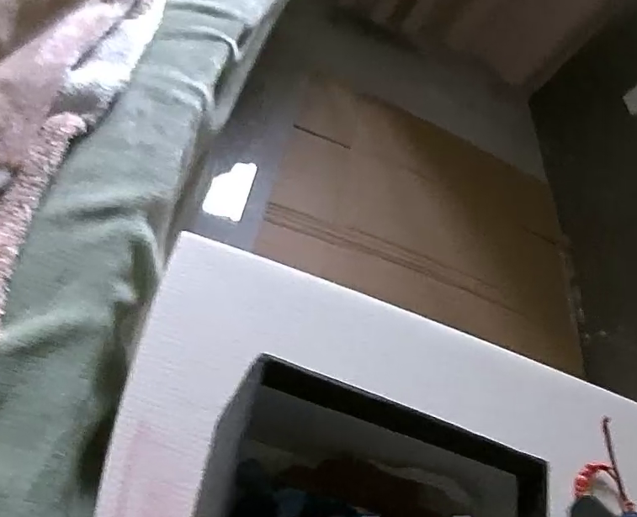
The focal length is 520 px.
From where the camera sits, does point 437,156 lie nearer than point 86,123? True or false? false
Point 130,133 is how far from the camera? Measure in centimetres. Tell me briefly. Depth: 25.7cm.
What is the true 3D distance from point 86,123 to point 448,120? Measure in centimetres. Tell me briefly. Looks like 114.4cm.
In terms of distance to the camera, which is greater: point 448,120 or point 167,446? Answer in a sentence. It would be point 448,120.
